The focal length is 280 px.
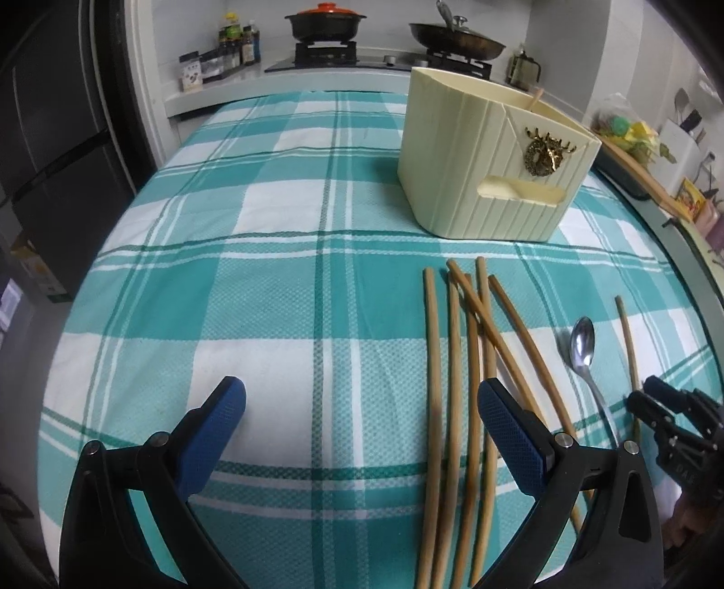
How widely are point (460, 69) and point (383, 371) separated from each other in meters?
0.944

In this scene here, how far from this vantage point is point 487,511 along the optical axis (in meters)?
0.105

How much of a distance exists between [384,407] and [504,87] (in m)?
0.326

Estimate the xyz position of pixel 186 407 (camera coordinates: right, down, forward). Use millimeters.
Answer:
(-102, 63, 133)

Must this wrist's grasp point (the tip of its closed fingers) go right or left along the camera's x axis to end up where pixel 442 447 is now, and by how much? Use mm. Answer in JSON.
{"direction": "right", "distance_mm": 45}

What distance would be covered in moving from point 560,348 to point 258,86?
0.705 m

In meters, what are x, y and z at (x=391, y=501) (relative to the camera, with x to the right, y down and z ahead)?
(0.016, 0.101, 0.113)

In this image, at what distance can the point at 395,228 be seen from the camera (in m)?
0.228

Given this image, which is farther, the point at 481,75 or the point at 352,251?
the point at 481,75

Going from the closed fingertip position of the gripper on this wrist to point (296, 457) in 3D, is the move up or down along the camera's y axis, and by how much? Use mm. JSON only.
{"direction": "down", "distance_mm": 46}

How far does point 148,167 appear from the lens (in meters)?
0.506

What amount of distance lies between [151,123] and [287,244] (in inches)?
24.09

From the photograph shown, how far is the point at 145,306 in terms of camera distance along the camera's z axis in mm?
170

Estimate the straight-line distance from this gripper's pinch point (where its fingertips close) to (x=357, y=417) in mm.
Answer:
29

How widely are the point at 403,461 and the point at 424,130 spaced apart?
22.5cm

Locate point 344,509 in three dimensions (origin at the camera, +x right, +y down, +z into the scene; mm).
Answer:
(-7, 103, 110)

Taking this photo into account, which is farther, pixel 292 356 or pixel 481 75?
pixel 481 75

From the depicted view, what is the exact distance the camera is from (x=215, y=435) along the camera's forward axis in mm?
81

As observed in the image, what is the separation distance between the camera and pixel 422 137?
0.628 ft

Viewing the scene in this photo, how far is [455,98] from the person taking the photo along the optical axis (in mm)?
136

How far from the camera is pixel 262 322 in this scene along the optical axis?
6.71 inches

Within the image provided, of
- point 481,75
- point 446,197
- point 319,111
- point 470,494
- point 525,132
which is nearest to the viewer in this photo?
point 470,494

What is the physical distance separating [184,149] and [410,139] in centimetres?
36.4

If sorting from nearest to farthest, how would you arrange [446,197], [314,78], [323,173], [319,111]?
[446,197] → [323,173] → [319,111] → [314,78]

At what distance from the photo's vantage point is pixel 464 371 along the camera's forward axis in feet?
0.517

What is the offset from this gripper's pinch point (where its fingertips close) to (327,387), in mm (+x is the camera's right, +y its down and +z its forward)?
(-18, 13, 18)

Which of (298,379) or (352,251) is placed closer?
(298,379)
